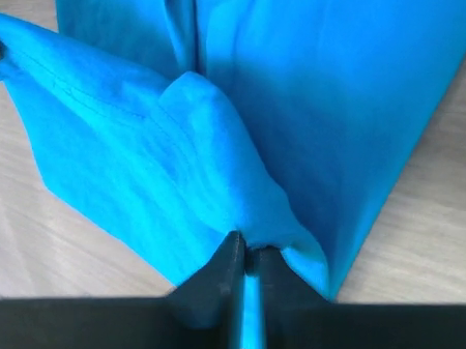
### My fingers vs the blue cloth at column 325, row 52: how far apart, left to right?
2.9 cm right

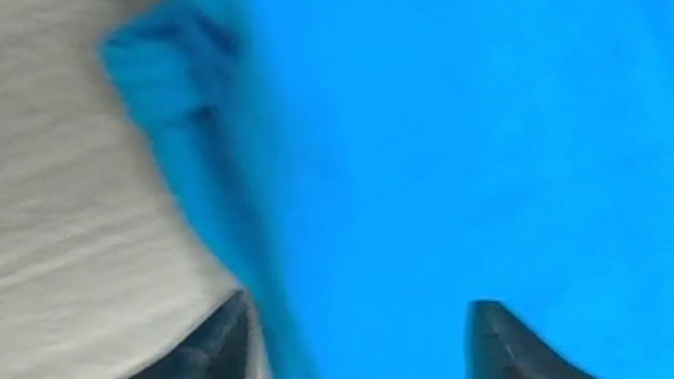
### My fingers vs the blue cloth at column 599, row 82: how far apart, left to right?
6.7 cm right

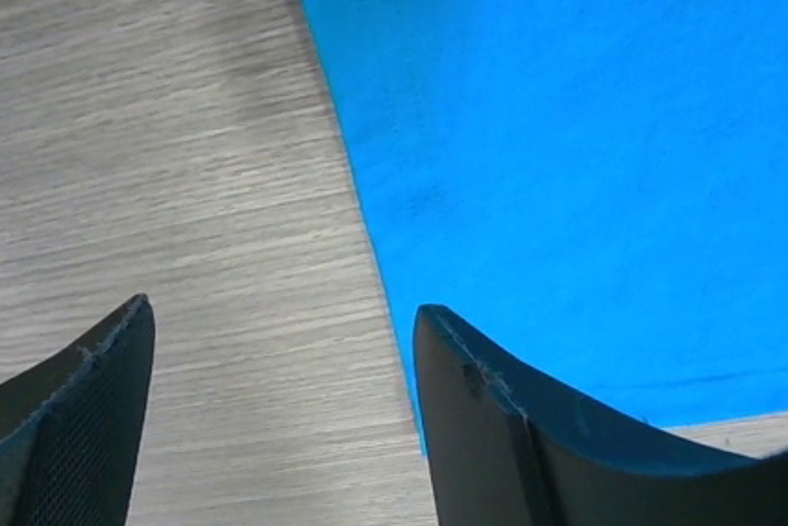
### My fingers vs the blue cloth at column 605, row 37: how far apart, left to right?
7.5 cm right

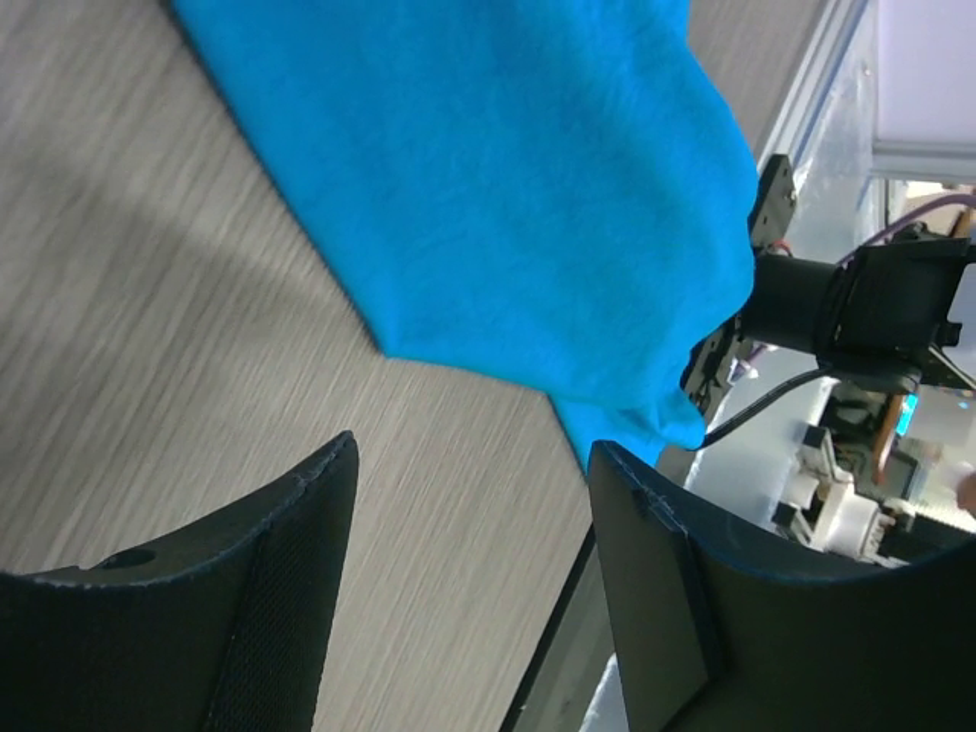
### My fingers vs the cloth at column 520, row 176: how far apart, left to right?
1.4 cm right

